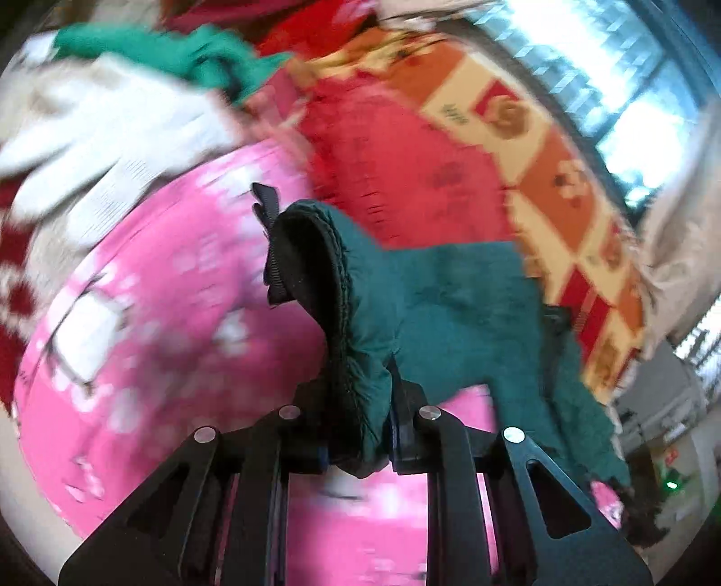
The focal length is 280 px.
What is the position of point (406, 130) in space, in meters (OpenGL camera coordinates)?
(0.069, 0.232, -0.336)

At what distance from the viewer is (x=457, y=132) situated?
491 millimetres

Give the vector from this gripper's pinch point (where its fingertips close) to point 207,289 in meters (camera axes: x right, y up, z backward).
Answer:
(-0.092, 0.039, -0.022)

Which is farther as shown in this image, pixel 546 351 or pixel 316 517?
pixel 546 351

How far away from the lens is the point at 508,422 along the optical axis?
0.261 meters

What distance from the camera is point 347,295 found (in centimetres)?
8.2

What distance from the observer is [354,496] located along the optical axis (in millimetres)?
141

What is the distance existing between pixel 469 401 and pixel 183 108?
1.224 feet

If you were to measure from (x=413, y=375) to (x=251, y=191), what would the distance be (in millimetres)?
195

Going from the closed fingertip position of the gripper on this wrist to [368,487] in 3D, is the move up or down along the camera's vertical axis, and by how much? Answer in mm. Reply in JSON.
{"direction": "down", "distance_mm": 91}

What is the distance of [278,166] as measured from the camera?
0.227 meters

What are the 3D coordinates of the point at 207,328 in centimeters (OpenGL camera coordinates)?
(-9.1, -2.0, -15.1)

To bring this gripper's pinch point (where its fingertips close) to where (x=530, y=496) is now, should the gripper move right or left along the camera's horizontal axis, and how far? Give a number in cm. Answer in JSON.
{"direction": "right", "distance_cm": 3.9}

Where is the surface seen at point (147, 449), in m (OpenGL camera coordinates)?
(-0.106, -0.078, -0.093)

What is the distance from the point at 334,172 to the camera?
290mm

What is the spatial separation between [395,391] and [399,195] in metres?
0.276

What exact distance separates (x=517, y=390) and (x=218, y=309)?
0.376 meters

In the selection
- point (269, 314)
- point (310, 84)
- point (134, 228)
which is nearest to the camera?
point (134, 228)

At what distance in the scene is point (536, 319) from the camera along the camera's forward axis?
465 mm

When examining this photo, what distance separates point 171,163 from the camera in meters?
0.132

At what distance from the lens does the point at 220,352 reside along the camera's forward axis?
0.510ft

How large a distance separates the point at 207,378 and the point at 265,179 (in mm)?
162

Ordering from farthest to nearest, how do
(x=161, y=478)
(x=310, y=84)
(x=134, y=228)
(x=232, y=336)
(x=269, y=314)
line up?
1. (x=310, y=84)
2. (x=269, y=314)
3. (x=232, y=336)
4. (x=134, y=228)
5. (x=161, y=478)

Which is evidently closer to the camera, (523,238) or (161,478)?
(161,478)

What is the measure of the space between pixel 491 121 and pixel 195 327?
66.0 centimetres

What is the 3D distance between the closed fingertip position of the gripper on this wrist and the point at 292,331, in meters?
0.089

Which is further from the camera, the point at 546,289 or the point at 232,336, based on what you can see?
the point at 546,289
